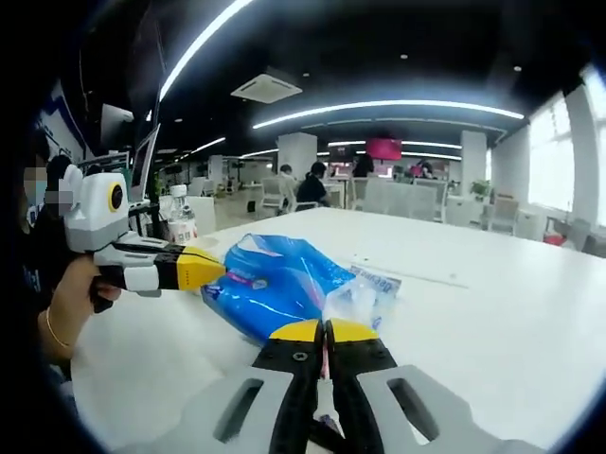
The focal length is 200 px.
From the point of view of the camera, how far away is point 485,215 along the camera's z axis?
2.304 m

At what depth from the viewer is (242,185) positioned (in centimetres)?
490.0

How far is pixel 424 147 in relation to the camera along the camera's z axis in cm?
470.2

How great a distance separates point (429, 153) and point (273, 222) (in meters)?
5.443

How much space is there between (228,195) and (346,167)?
126.03 inches

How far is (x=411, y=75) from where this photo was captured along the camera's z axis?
2.307 m

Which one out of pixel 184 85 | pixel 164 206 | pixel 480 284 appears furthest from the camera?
pixel 184 85

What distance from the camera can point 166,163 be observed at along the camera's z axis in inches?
177.91

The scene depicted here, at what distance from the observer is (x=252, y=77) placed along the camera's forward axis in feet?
8.190

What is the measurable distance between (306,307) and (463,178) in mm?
5811

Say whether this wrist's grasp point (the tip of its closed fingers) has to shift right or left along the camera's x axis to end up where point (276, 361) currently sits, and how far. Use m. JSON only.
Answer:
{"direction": "left", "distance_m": 0.029}

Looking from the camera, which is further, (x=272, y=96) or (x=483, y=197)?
(x=272, y=96)

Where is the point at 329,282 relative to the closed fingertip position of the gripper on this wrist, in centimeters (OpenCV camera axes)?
(-0.6, -1.6, 2.1)

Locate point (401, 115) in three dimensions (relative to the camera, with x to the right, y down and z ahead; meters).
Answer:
(2.032, -2.897, 4.218)

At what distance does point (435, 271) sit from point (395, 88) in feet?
12.528

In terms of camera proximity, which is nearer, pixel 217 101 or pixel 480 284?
pixel 480 284

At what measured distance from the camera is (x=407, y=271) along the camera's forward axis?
0.386 meters

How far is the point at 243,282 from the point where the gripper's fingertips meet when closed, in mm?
85

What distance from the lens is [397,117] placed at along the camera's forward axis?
4.380 m

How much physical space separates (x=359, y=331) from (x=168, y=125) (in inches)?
236.92

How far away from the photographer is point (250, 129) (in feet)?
15.326

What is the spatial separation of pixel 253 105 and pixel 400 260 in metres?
4.601

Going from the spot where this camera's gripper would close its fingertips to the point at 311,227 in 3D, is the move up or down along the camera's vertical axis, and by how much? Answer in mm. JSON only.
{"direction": "up", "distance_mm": 64}

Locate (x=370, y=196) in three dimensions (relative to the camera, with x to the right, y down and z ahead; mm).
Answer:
(310, -214, 1240)

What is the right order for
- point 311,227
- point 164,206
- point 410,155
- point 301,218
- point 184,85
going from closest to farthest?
point 311,227 < point 301,218 < point 164,206 < point 184,85 < point 410,155

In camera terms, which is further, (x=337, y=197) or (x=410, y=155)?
(x=410, y=155)

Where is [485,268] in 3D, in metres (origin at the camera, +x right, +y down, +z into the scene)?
(0.404, 0.095, 0.369)
